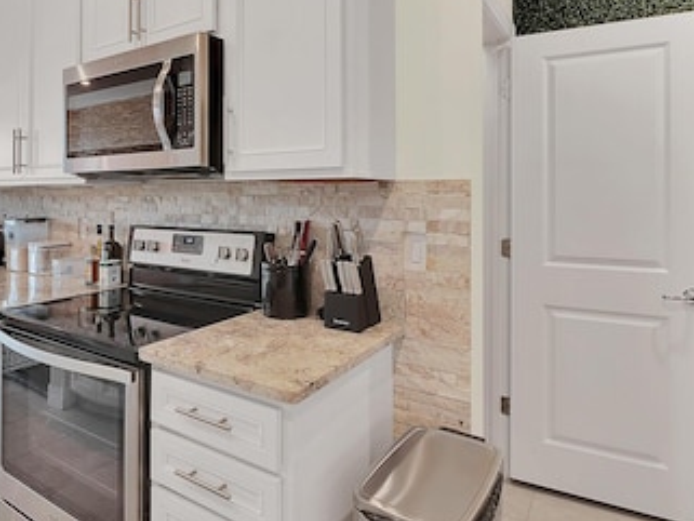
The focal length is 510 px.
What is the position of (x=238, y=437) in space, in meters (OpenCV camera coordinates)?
(-0.27, 0.41, 1.25)

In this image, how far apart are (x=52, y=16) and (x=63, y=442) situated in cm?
180

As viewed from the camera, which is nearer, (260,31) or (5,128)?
(260,31)

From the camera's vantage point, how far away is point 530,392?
2600 millimetres

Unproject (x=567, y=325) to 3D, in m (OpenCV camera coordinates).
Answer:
(0.96, 0.26, 2.48)

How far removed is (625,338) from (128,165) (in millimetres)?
2167

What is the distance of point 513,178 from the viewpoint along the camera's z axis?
98.6 inches

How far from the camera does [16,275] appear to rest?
246 cm

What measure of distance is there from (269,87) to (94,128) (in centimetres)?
88

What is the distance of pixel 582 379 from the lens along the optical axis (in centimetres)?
249

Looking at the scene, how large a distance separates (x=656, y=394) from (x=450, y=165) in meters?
1.46

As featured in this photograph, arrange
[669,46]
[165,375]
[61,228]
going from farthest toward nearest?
[61,228], [669,46], [165,375]

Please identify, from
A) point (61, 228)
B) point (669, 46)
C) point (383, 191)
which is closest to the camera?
point (383, 191)

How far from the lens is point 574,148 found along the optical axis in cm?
236

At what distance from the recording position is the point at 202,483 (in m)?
1.31

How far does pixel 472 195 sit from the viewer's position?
1.61m

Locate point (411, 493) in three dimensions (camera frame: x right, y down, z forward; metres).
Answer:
(0.15, 0.59, 1.44)

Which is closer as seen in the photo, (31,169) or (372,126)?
(372,126)

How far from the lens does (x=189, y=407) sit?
4.32 feet

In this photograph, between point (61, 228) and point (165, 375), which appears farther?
point (61, 228)

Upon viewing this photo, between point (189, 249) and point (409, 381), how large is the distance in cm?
98

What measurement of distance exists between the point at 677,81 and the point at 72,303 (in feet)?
8.36

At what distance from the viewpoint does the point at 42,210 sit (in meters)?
2.88
